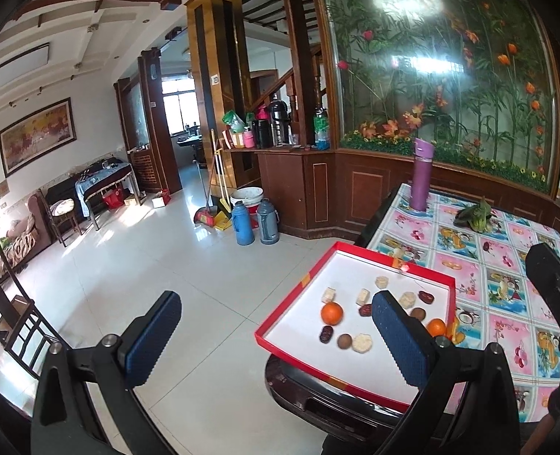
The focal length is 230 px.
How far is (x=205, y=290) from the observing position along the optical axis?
4.718ft

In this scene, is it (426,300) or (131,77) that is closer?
(426,300)

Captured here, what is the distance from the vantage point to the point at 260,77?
490.6 centimetres

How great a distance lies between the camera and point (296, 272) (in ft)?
5.020

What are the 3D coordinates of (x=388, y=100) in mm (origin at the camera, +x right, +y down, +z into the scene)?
(719, -833, 1193)

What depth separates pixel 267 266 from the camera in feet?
5.317

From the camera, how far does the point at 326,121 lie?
1.444 metres

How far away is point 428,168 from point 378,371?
0.574m

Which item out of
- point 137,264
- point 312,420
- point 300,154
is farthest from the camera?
point 137,264

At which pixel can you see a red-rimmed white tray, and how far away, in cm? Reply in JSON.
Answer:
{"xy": [289, 310], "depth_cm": 34.3}

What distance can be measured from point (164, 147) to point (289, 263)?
2.800 m

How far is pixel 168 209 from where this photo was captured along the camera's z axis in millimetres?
2790

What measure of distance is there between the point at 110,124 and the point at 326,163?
14.622 feet

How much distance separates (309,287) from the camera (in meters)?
0.382

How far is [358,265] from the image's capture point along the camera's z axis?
1.377ft

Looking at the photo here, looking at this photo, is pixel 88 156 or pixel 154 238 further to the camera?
pixel 88 156

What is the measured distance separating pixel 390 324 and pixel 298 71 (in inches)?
68.01

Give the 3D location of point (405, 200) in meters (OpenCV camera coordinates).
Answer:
(0.420, -0.090, 0.668)
